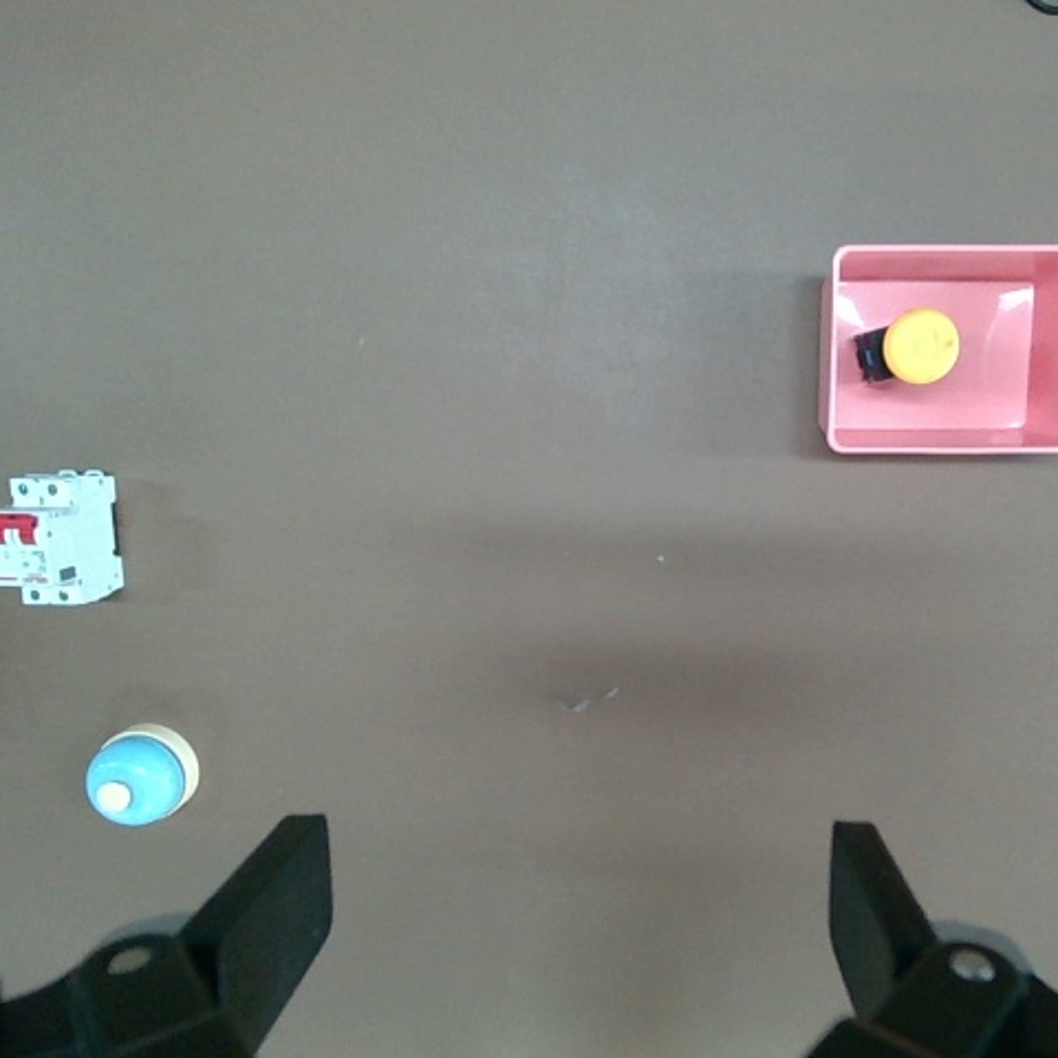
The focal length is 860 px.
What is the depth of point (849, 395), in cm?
52.3
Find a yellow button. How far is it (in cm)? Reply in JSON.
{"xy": [920, 344], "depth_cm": 44.0}
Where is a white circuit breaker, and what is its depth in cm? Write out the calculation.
Pixel: (56, 536)
Edge pixels: (44, 474), (56, 604)
Apparent span = sqrt((56 - 44)^2 + (604 - 474)^2) = 131 px
Actual span ≈ 7.7 cm
Distance from the camera = focal length * actual span / apparent span = 860 * 7.7 / 131 = 50.5 cm
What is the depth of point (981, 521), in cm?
53.5
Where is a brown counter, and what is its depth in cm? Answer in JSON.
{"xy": [488, 331], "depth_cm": 52.2}
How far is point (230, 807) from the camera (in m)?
0.575
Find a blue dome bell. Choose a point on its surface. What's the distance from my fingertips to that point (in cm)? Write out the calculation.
Where the fingertips would meet: pixel (588, 843), depth ≈ 16.4 cm
Blue dome bell: pixel (139, 776), depth ≈ 53.7 cm
Ahead = object depth - fingertip depth = 53.7 - 16.4 = 37.3 cm
Right of the fingertips ≈ -31.0 cm
Down from the fingertips ≈ 9.5 cm
Distance = sqrt(ahead^2 + right^2 + down^2) = sqrt(37.3^2 + (-31.0)^2 + 9.5^2) = 49.4 cm
